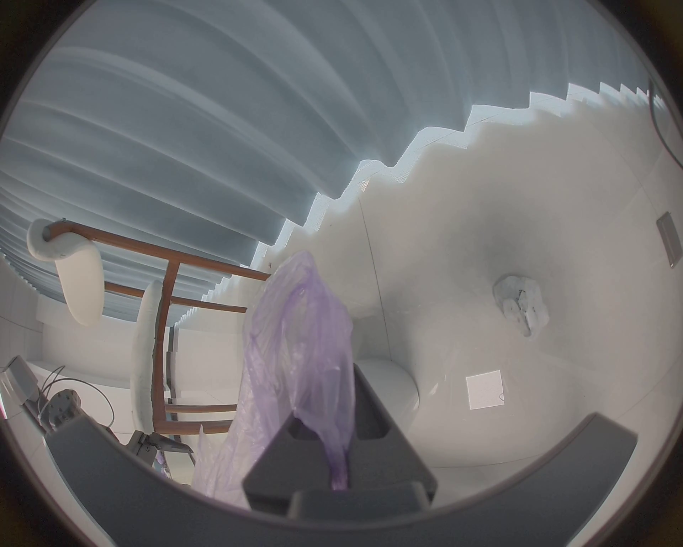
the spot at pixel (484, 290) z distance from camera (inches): 12.0
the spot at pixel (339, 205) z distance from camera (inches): 23.6
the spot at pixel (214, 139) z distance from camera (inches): 14.2
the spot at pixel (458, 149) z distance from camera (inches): 15.5
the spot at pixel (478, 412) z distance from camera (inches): 9.6
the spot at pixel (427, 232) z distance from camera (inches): 15.9
